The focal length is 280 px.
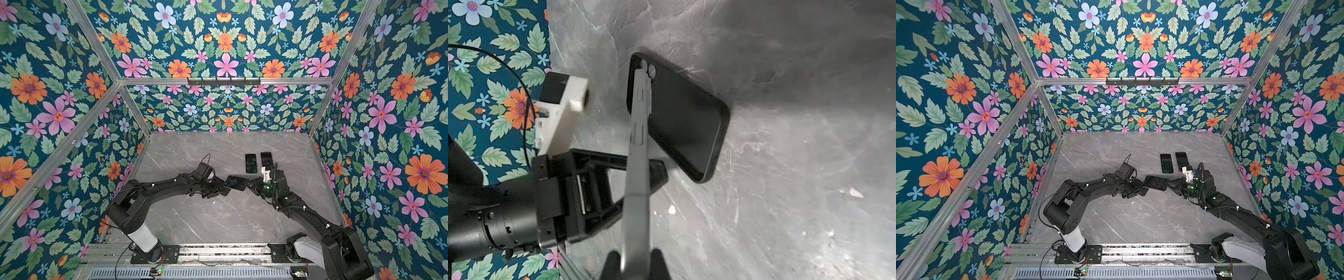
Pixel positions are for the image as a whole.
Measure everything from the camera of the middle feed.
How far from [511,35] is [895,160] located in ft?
2.648

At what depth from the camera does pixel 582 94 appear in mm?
252

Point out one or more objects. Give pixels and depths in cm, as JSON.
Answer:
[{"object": "black phone case", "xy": [684, 120], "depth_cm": 27.3}]

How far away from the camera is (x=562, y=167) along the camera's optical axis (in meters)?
0.230

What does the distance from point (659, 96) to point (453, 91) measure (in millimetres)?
614

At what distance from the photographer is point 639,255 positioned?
0.287 feet

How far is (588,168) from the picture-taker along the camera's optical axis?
0.765ft

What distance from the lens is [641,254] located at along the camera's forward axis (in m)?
0.088

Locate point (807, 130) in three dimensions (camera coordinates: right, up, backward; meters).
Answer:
(0.079, 0.007, -0.185)

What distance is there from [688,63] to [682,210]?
135 millimetres

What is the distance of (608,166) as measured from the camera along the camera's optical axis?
24.5 cm

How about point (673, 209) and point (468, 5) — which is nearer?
point (673, 209)

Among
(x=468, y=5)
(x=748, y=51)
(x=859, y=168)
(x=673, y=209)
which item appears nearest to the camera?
(x=859, y=168)

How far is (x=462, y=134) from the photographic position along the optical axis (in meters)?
0.634

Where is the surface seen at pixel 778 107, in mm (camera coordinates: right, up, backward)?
(68, 21, -197)

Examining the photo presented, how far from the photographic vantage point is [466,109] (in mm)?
638

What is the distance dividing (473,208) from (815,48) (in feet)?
0.869
